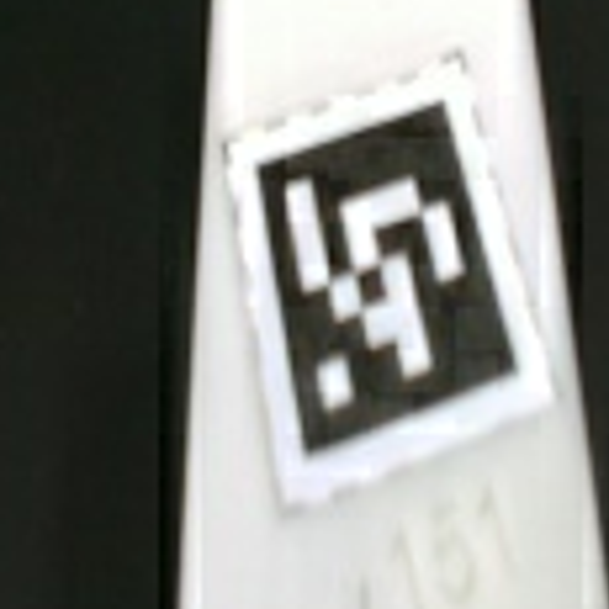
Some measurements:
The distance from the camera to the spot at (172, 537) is 11 cm.
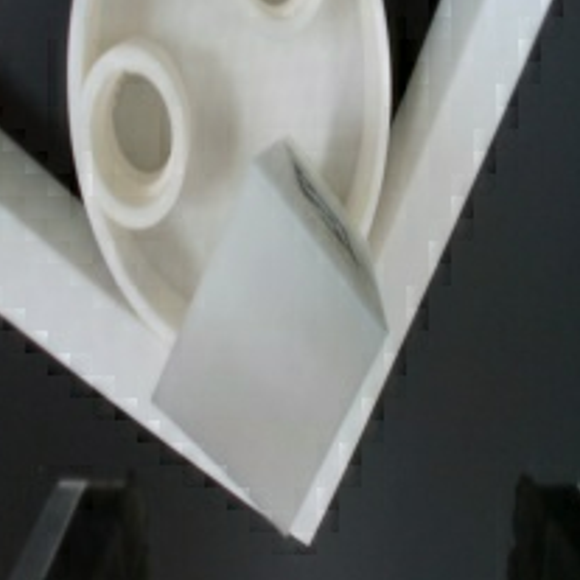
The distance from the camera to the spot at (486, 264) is 20 cm.
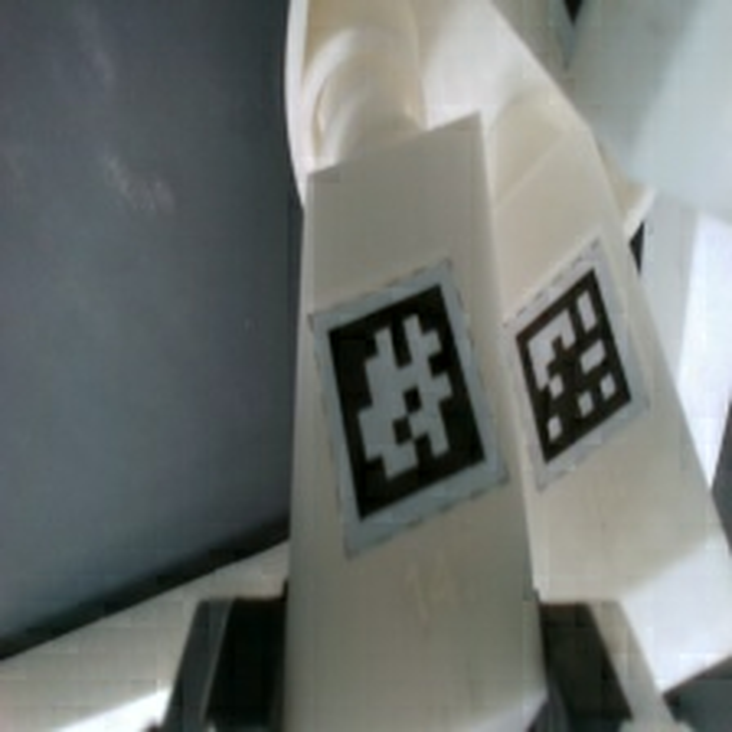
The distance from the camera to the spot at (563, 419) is 12 cm.
